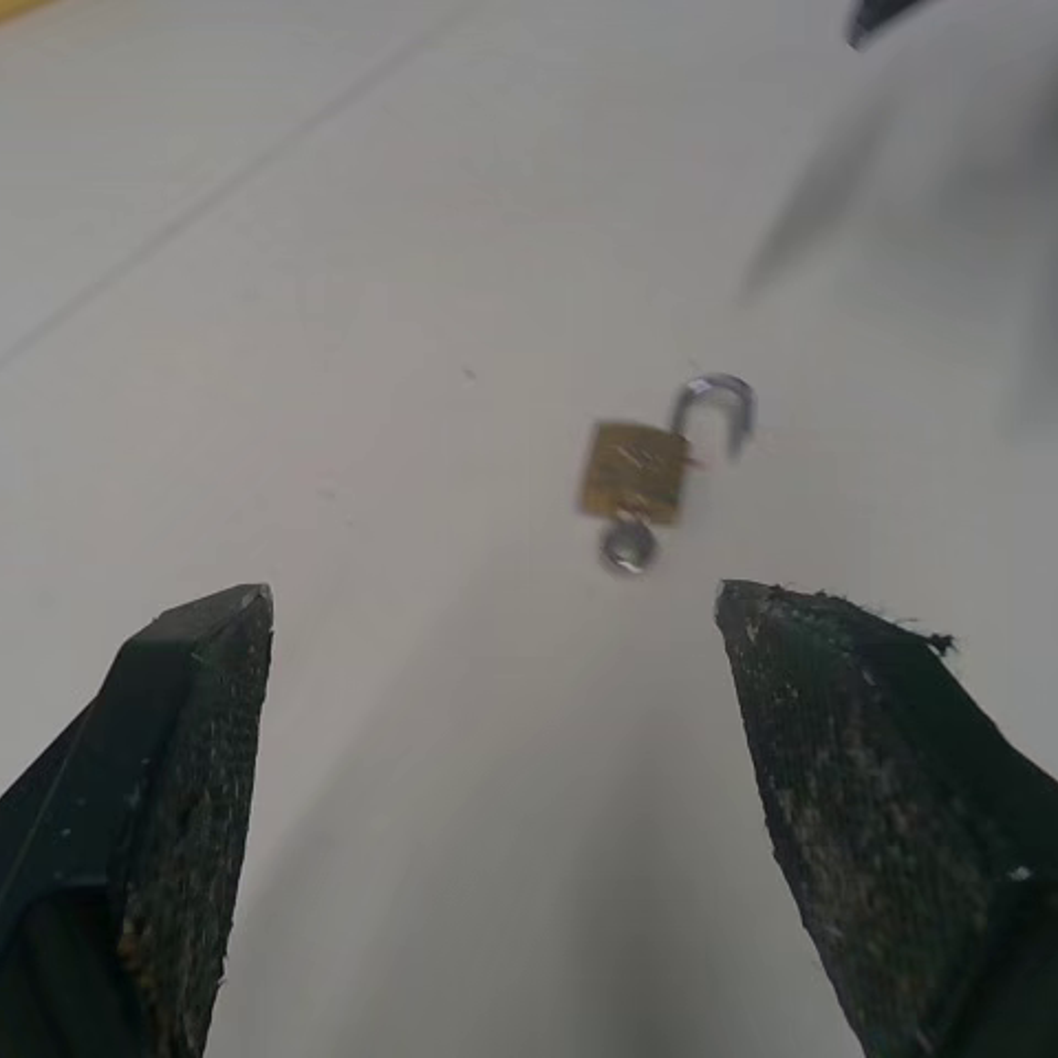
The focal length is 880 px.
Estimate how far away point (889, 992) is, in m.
0.07
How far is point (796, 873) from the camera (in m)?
0.08
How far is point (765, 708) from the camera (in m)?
0.09
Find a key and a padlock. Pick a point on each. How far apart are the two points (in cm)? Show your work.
Key: pixel (627, 547), depth ≈ 20.8 cm
Padlock: pixel (635, 470), depth ≈ 22.2 cm
Offset in the image plane ≈ 2.0 cm
Depth offset = 22.2 - 20.8 = 1.4 cm
Distance = √(offset in the image plane² + depth offset²) = √(2.0² + 1.4²) = 2.4 cm
